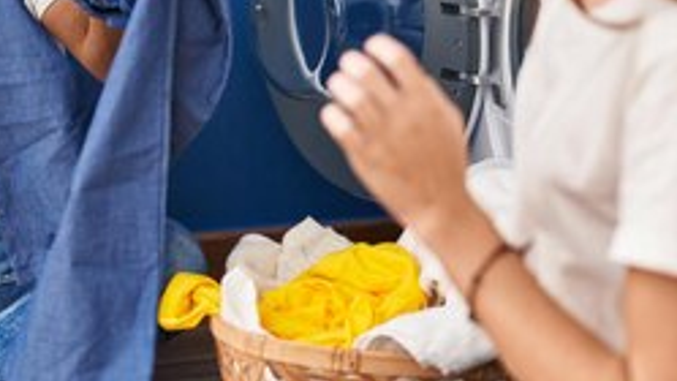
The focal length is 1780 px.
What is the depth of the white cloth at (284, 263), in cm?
231.1
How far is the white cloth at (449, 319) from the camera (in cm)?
180.0
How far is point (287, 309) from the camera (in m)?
2.06
